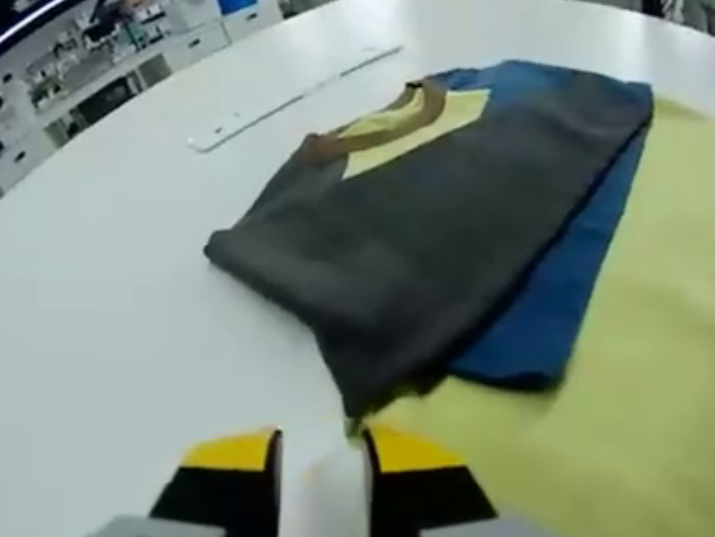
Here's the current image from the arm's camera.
1. How far does the camera sit from the folded garment near [448, 220] in m?
0.197 m
2. How far does the camera sit from the round white table near [77, 331] in m?
0.219 m
3. How far does the camera sit from the long white strip near [290, 99] in m?
0.396 m
4. How far does the camera sit from the surface at [90, 300] in m?
0.241 m
5. How far does the camera sit from the surface at [494, 129] in m?
0.247 m
6. How far does the camera sit from the surface at [132, 324] in m?
0.210 m
